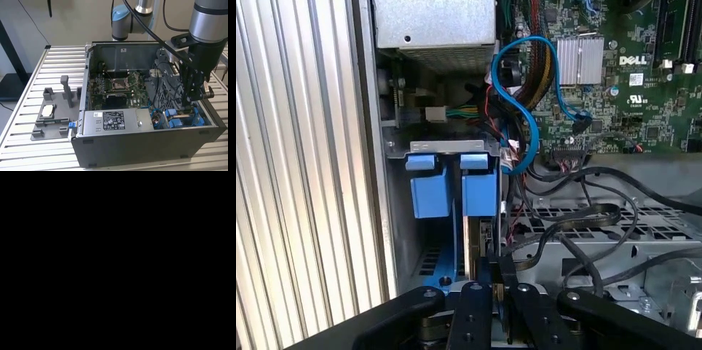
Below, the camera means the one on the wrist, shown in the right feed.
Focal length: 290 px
How far are the dark connector seen at x=492, y=265 and the disk seen at x=472, y=248 from each other? (in mm) Just the number.
=> 40
Of the grey metal bracket seen at x=443, y=148 and the green board seen at x=629, y=81, which lies nearer to the camera?
=> grey metal bracket
How long would a straight line from the perforated metal plate seen at x=614, y=233 to the green board seen at x=629, y=81 be? (in mm) Just the number.
=> 151
Could you figure out which of the spot at pixel x=645, y=80 and the dark connector seen at x=492, y=265 is farther away?
=> spot at pixel x=645, y=80
